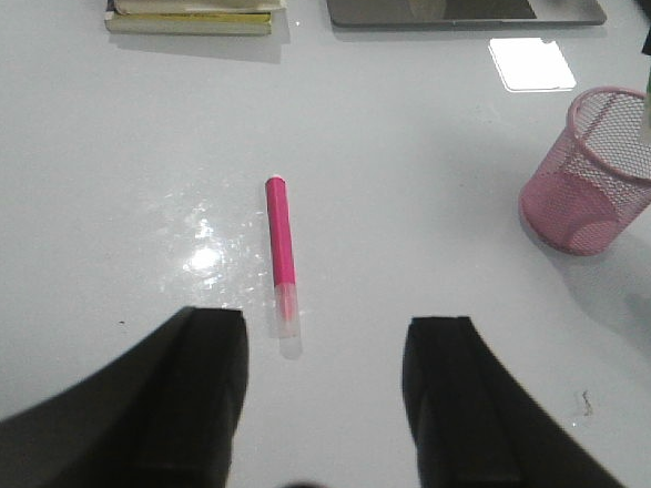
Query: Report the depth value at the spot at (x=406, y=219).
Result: Around 17.0 inches
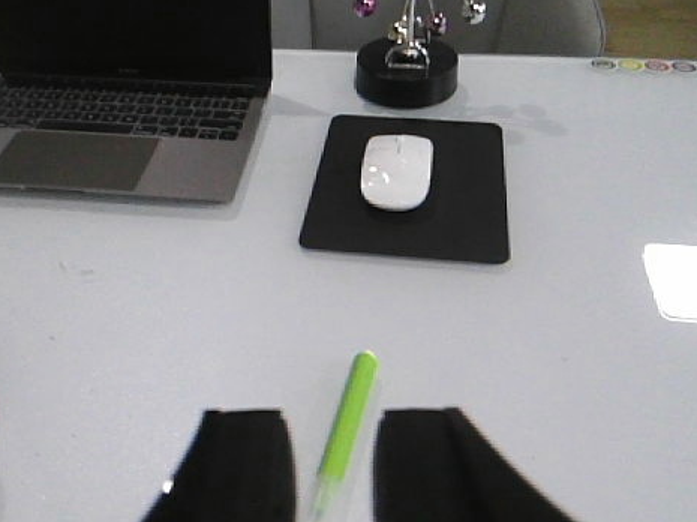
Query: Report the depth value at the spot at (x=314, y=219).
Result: Around 23.7 inches
